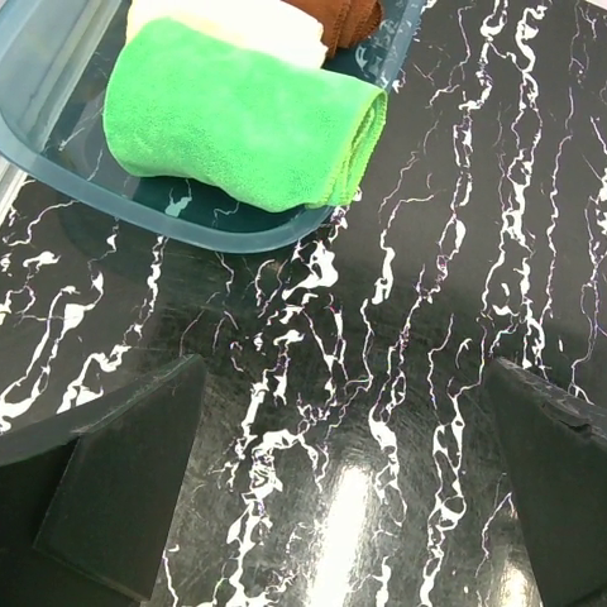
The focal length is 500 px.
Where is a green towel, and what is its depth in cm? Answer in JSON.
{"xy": [247, 123], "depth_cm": 30.8}
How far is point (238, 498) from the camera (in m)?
0.347
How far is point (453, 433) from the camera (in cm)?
39.3
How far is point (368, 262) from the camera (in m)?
0.416
